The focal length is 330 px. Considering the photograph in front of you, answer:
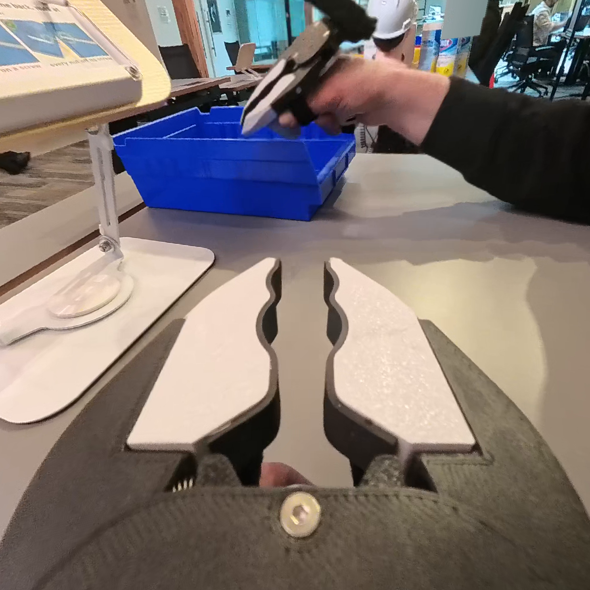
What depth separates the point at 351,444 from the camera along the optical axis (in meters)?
0.071

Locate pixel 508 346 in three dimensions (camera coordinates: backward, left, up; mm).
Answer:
(-236, -159, -38)

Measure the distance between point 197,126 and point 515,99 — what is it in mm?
488

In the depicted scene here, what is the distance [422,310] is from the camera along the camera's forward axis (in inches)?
10.77

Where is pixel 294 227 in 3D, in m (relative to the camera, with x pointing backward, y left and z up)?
(-0.409, -0.001, 0.086)

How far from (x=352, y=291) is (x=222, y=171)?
0.356 m

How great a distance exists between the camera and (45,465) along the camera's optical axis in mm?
61

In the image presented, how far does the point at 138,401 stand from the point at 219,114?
2.007 feet

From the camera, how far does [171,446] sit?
0.063 meters

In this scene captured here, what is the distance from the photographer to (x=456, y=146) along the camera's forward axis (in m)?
0.361

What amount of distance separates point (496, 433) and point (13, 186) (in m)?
4.447

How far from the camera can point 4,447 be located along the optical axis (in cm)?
21.2

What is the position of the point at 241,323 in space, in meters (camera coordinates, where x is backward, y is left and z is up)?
(-0.093, 0.015, -0.008)

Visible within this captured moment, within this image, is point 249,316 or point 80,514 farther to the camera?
point 249,316

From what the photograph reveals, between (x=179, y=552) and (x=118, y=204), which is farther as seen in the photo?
(x=118, y=204)

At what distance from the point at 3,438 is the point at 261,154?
333 mm

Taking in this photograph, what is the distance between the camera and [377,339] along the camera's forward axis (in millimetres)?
87

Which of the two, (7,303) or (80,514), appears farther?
(7,303)

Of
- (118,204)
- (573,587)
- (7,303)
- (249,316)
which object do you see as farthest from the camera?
(118,204)

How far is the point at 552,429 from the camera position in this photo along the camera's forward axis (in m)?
0.186

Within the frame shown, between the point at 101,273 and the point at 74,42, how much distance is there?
0.660 feet

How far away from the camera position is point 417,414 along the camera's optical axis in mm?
68

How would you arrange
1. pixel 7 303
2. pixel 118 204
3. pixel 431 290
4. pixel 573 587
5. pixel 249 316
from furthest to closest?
1. pixel 118 204
2. pixel 7 303
3. pixel 431 290
4. pixel 249 316
5. pixel 573 587
